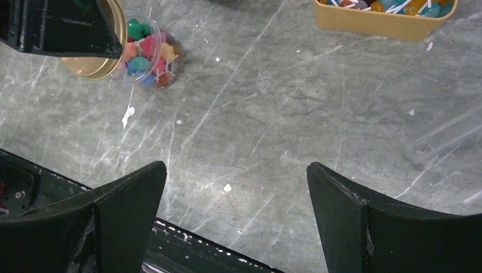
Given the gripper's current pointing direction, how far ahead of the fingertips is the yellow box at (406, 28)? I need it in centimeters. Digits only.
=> 13.8
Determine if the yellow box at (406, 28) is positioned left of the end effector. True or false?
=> false
